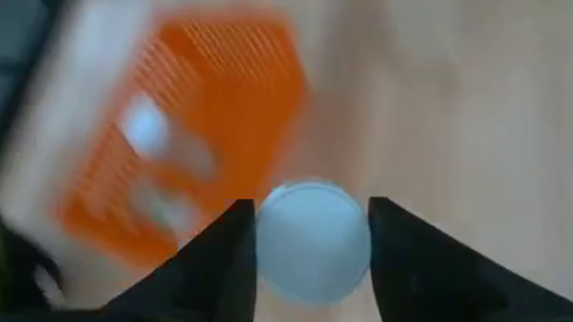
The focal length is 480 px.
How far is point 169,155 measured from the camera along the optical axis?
0.255 metres

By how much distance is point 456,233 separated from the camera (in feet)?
0.721

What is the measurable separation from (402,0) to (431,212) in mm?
136

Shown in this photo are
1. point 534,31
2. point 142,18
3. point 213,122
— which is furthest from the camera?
point 142,18

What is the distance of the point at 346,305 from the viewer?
9.10 inches

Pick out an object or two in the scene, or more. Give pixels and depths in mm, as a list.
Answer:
- pill bottle (314,242): 96 mm

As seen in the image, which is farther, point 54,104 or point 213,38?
point 54,104

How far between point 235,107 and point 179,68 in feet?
0.153

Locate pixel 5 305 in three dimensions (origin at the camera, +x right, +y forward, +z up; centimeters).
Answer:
(-15.9, 26.6, -8.1)

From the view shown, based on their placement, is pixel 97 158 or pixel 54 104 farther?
pixel 54 104

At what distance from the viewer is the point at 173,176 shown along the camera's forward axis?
28.7 centimetres

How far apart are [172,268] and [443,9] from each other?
0.813 ft

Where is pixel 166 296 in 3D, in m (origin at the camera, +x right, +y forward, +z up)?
(-0.016, 0.064, -0.018)

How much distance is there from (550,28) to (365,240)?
0.200m

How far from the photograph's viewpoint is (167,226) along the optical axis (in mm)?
271

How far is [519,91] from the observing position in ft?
0.759

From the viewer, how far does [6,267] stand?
0.269m

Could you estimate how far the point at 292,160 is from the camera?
0.278 metres
